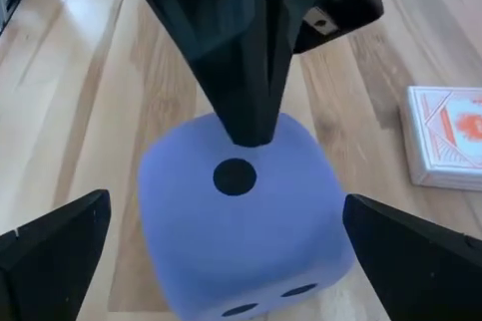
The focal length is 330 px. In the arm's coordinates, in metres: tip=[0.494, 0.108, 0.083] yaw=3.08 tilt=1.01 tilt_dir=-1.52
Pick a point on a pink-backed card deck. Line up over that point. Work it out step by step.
Pink-backed card deck: at (460, 119)
Going straight down, the gripper lands at: (230, 211)
Error right in the image ≈ 0.139 m
Error up in the image ≈ 0.082 m
Image right, in the arm's axes = (cos(yaw), sin(yaw)) = (cos(3.08), sin(3.08)) = (-0.998, 0.062)
Image up, in the arm's axes = (-sin(yaw), cos(yaw)) = (-0.062, -0.998)
Move = error right × image right + error up × image up = 0.139 × (-0.998, 0.062) + 0.082 × (-0.062, -0.998) = (-0.144, -0.073) m
Goal = tip + move = (0.494, 0.108) + (-0.144, -0.073) = (0.350, 0.035) m
Distance to move = √((-0.144)² + (-0.073)²) = 0.161 m
Lined up before moving (within 0.02 m)? 0.161 ≥ 0.02, so no
